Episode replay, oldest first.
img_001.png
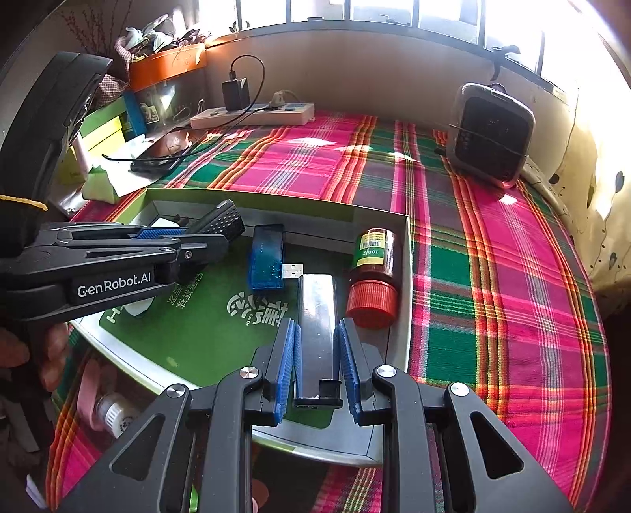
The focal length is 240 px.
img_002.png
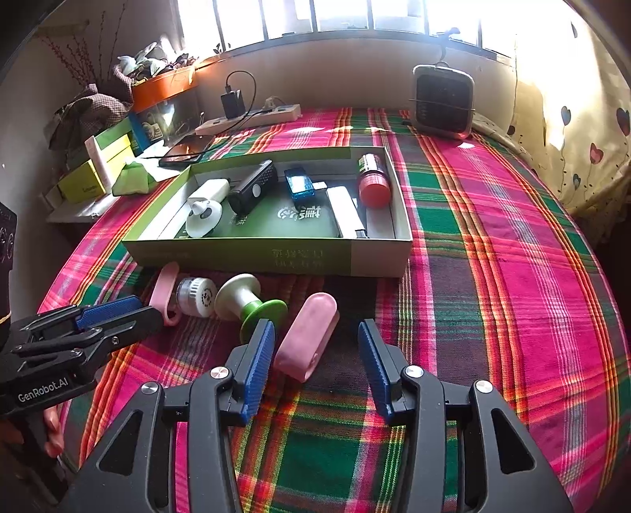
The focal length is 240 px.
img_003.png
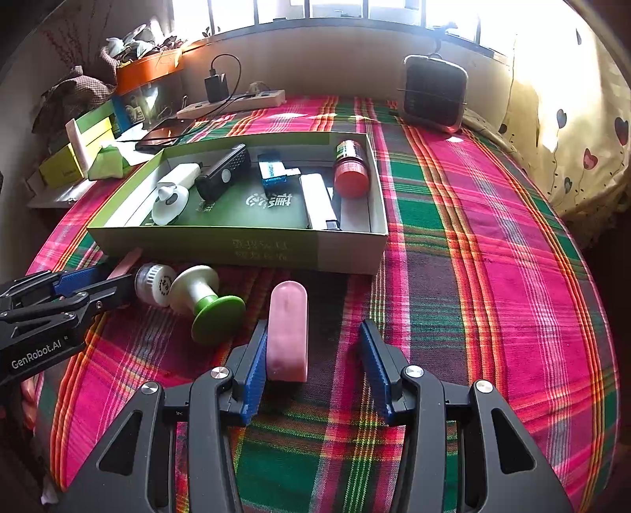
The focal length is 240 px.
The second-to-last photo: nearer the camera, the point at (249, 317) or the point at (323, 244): the point at (249, 317)
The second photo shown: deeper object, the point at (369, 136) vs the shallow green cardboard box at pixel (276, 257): the point at (369, 136)
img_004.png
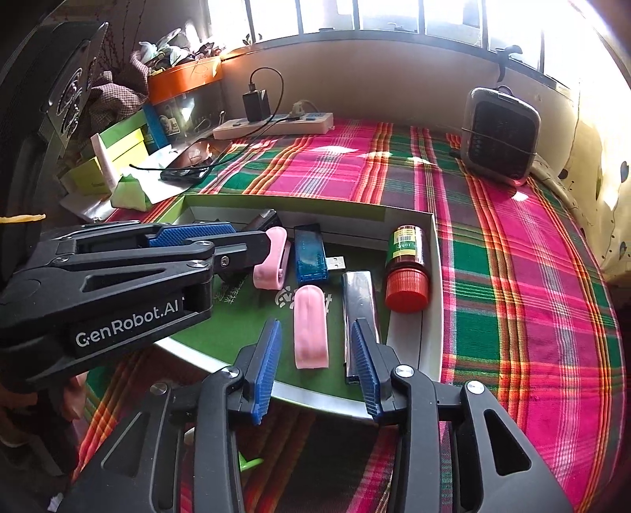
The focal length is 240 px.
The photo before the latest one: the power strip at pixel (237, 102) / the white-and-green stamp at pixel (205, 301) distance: 48.3cm
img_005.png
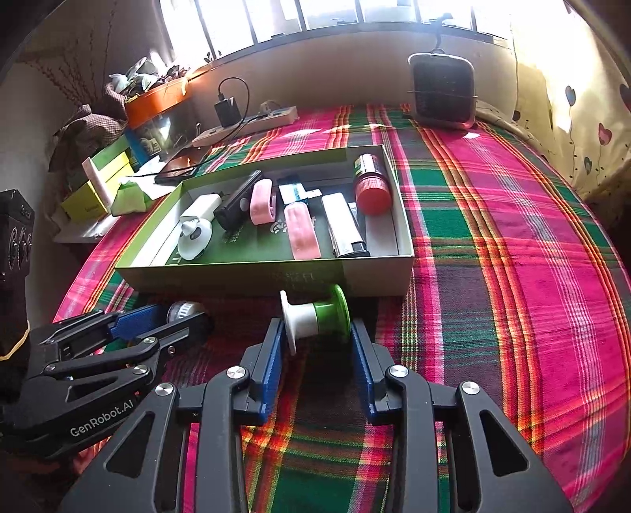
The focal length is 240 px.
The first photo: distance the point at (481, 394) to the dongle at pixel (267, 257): 16.5cm
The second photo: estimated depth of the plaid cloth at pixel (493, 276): 15.1cm
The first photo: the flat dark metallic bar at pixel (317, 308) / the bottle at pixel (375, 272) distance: 3.7cm
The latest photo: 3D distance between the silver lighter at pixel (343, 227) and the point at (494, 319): 12.2cm
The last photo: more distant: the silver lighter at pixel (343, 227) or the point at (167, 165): the point at (167, 165)
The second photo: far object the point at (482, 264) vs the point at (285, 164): the point at (285, 164)
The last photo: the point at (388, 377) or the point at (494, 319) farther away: the point at (494, 319)
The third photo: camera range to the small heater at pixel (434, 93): 28.5cm
